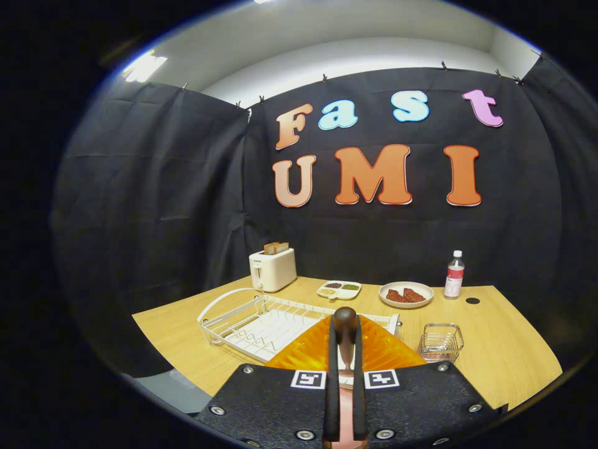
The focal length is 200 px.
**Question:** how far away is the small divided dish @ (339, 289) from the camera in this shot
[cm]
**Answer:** 70.0

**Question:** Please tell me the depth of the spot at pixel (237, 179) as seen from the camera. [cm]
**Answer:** 119.2

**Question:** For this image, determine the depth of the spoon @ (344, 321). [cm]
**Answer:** 11.2

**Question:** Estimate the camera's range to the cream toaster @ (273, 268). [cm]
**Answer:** 71.5

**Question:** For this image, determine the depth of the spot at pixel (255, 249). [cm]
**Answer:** 119.6

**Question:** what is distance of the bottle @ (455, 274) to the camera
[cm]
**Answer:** 49.0

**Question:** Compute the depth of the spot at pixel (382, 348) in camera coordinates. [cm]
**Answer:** 8.3

